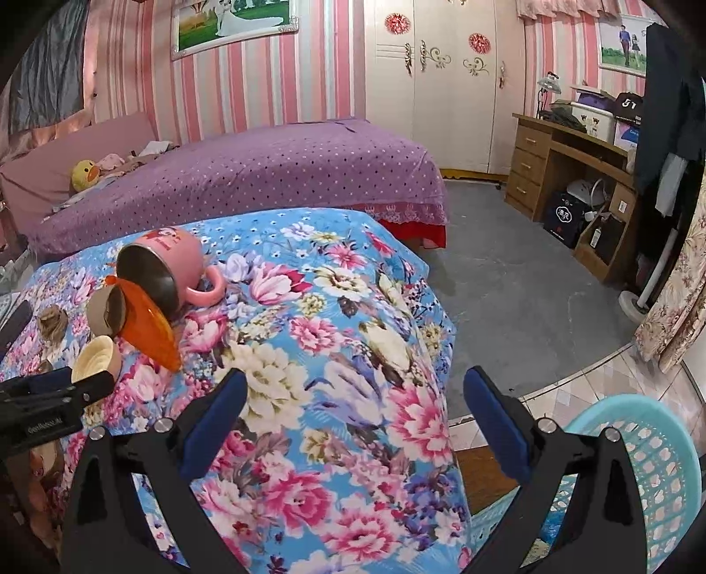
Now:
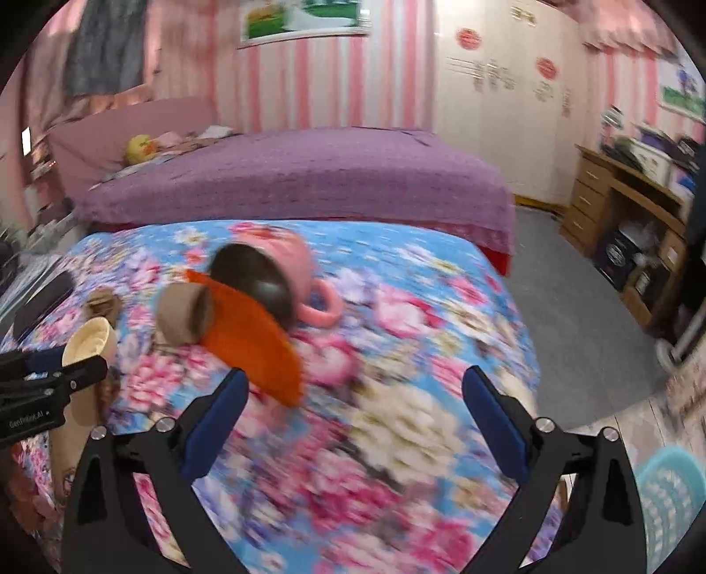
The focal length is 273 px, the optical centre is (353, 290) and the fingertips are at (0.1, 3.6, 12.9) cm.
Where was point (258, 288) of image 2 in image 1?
[154, 280]
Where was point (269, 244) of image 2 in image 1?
[155, 241]
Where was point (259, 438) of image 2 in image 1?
[153, 401]
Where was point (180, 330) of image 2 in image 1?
[102, 326]
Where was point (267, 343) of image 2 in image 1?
[156, 324]
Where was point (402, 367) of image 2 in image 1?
[263, 330]
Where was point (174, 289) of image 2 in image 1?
[97, 294]
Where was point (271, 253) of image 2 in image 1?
[155, 249]
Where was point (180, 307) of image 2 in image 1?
[100, 307]
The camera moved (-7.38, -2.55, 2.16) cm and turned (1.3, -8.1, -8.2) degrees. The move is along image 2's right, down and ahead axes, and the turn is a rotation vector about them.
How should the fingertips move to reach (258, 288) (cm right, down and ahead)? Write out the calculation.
Same point in image 1: (154, 280)
Lens distortion: too large to triangulate
Estimated depth ≈ 17.3 cm
Right of the camera ≈ -6.3 cm
Down from the camera ≈ -0.1 cm
From the fingertips = (right, down, depth) - fingertips = (-6.3, -0.1, 17.3) - (0.1, 3.6, 12.9) = (-6.4, -3.7, 4.4) cm
If I closed now, would that point be between the fingertips? no
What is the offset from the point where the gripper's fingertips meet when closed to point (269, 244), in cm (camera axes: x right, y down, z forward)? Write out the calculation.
Same point in image 1: (155, 241)
Lens distortion: too large to triangulate
Estimated depth ≈ 17.7 cm
Right of the camera ≈ -5.7 cm
Down from the camera ≈ -3.1 cm
From the fingertips = (right, down, depth) - fingertips = (-5.7, -3.1, 17.7) - (0.1, 3.6, 12.9) = (-5.8, -6.7, 4.8) cm
If I closed now, would that point be between the fingertips? no
